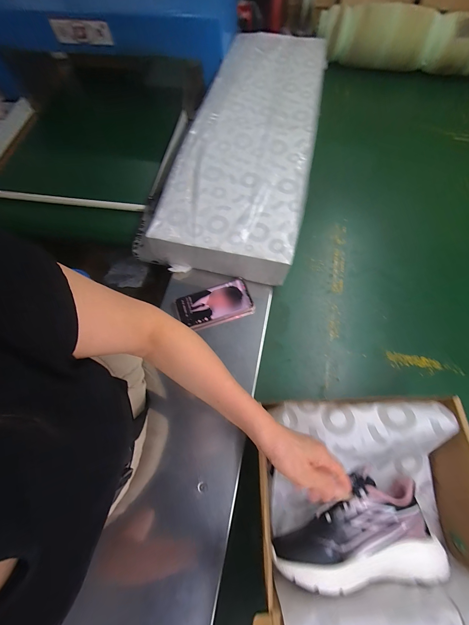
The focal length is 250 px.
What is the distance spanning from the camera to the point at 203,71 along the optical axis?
37.12 inches

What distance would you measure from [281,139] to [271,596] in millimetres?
850

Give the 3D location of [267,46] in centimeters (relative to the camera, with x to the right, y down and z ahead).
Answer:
(10.7, -87.3, 82.4)

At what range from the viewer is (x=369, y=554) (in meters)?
0.354

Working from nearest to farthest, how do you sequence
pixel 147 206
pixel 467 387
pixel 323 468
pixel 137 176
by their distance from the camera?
pixel 323 468 → pixel 467 387 → pixel 147 206 → pixel 137 176

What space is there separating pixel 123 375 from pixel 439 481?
0.556m

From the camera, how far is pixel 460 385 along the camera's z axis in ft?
1.703

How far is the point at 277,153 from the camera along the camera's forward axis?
0.616 metres

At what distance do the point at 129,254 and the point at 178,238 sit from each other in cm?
56.5

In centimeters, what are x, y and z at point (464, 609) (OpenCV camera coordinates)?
(27.8, 35.9, 30.4)

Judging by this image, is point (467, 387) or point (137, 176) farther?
point (137, 176)

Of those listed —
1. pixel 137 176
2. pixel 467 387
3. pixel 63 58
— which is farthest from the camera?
pixel 63 58

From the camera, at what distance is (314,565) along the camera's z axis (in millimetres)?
339

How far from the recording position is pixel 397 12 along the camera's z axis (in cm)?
81.2

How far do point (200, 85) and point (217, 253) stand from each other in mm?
933

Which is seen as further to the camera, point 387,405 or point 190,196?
point 190,196

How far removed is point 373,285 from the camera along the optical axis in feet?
2.012

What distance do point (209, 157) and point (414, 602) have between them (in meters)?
0.851

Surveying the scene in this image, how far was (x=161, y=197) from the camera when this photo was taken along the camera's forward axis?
0.567 meters

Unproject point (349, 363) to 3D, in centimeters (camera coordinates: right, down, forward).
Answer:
(24.6, 10.9, 53.7)

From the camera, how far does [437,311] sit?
1.910 feet

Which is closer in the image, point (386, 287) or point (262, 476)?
point (262, 476)

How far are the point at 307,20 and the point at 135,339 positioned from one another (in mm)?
1310
